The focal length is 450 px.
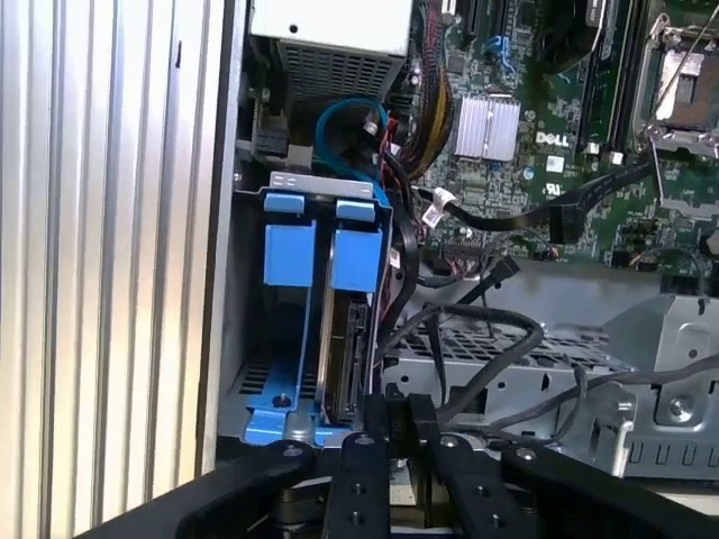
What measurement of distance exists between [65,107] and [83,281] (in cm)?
12.7

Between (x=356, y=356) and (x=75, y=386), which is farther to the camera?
(x=75, y=386)

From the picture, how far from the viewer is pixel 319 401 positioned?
0.211 meters

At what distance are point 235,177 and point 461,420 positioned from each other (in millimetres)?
187

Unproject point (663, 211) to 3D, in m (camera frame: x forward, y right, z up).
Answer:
(0.351, 0.242, 0.050)

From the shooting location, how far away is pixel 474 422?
0.266m

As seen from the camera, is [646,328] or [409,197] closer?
[409,197]

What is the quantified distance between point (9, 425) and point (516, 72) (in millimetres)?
467

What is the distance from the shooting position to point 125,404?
34.8 centimetres

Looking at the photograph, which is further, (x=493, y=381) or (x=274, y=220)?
(x=493, y=381)

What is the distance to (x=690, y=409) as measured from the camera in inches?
11.17

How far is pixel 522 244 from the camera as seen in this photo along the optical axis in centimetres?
34.2

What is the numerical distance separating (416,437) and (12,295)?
1.120ft

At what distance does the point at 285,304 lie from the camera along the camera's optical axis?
1.120 feet

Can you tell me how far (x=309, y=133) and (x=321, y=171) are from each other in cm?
3.0

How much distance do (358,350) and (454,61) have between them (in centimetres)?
22.8

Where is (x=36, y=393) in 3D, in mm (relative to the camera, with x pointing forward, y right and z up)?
(338, -250, -92)

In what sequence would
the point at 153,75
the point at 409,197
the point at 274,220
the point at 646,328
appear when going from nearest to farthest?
1. the point at 274,220
2. the point at 409,197
3. the point at 646,328
4. the point at 153,75

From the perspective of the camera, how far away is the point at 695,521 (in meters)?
0.079

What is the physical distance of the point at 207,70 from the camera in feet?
1.066

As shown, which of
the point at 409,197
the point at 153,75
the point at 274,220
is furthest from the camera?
the point at 153,75

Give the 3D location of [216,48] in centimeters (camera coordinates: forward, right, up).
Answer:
(32.4, -10.6, 16.6)

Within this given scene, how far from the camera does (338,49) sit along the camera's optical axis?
17.5 centimetres
